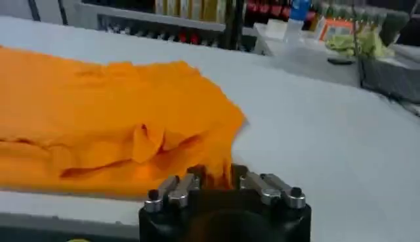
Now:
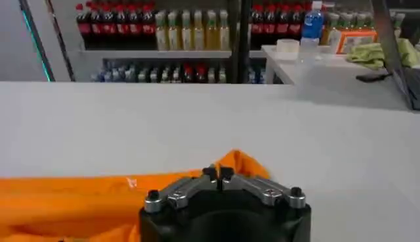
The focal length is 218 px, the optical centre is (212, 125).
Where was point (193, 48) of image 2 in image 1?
[190, 17]
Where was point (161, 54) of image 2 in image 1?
[157, 18]
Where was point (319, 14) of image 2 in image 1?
[307, 0]
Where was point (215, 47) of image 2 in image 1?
[211, 19]
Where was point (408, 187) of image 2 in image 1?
[336, 129]
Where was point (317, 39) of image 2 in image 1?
[302, 22]
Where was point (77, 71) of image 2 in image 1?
[71, 23]
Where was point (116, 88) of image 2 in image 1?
[119, 39]
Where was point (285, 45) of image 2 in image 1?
[274, 24]
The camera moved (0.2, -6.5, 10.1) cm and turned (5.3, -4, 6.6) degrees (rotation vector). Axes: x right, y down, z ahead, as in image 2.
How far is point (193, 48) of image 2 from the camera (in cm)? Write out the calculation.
Same point in image 1: (190, 17)
Lens distortion: small
Without the rotation = (190, 17) rotated by (-5.3, 4, -6.6) degrees = (195, 44)
Disparity in y = 44 - 48 = -4 px, too small to triangulate
Depth by eye ≈ 127.0 cm
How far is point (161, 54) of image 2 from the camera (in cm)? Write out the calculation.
Same point in image 1: (157, 18)
Lens distortion: small
Without the rotation = (157, 18) rotated by (-5.3, 4, -6.6) degrees = (165, 49)
Disparity in y = 49 - 54 = -5 px, too small to triangulate
Depth by eye ≈ 123.9 cm
